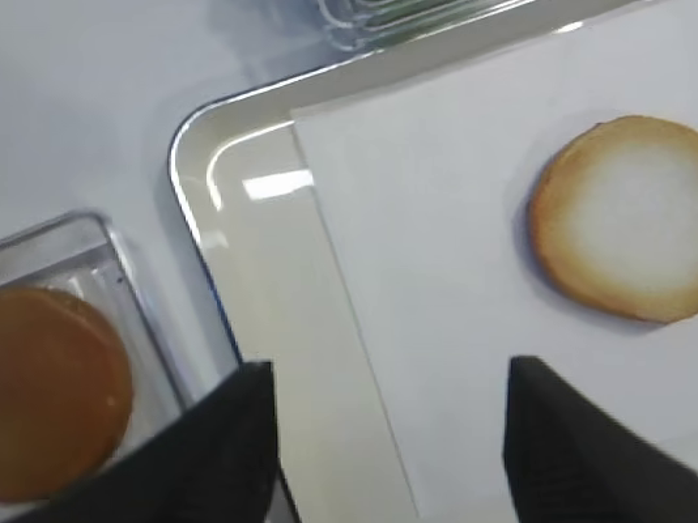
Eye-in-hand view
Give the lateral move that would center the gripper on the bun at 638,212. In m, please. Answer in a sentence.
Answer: The lateral offset of the bun at 638,212 from the gripper fingertips is 0.116 m right.
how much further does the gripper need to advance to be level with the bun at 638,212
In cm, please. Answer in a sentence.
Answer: Along the tool axis, the bun at 638,212 sits beyond the tool tip by 18.1 cm.
